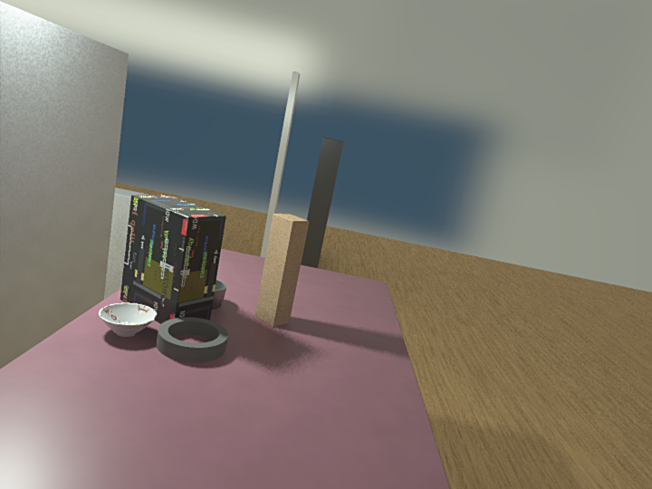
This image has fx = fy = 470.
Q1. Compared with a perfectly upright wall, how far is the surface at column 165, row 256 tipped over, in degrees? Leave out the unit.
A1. 0

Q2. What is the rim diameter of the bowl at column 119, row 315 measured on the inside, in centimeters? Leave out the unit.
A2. 7.7

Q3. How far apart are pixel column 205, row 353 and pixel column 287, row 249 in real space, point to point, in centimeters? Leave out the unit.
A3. 22.9

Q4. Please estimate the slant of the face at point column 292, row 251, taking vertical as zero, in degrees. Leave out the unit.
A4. 1

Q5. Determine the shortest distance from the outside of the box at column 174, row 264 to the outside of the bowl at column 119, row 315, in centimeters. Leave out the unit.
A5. 2.0

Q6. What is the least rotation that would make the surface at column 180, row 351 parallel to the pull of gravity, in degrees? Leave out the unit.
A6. 0

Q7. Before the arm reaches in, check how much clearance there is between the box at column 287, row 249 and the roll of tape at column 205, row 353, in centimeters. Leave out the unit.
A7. 11.6

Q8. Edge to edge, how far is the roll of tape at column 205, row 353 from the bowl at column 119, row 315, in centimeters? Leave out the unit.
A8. 1.3

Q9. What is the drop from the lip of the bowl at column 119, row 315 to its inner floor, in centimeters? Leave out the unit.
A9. 2.3

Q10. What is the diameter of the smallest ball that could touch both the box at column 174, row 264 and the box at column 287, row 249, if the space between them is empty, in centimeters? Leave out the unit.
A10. 9.2

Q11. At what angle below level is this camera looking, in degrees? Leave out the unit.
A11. 13

